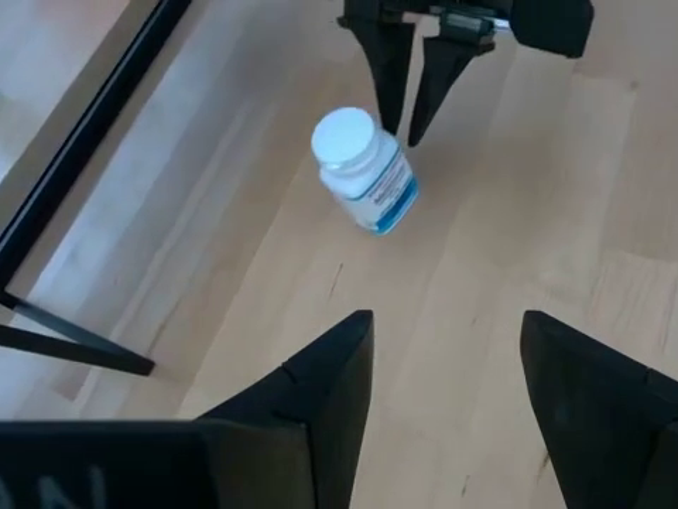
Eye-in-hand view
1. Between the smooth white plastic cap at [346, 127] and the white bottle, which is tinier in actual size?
The smooth white plastic cap
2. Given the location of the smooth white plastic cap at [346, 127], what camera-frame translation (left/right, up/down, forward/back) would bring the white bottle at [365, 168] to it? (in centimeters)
Left by 1.1 centimetres, up by 2.4 centimetres, forward by 0.0 centimetres
